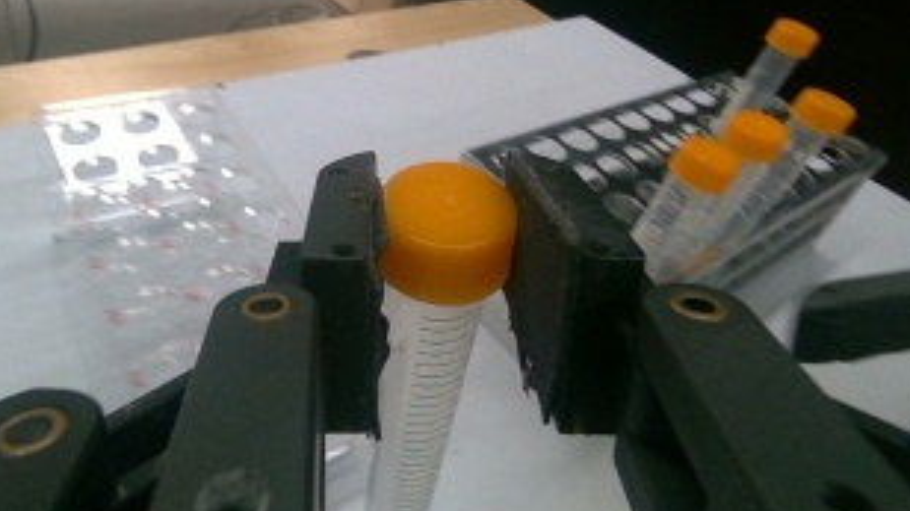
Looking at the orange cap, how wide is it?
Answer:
19 mm
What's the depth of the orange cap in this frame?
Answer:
91 mm
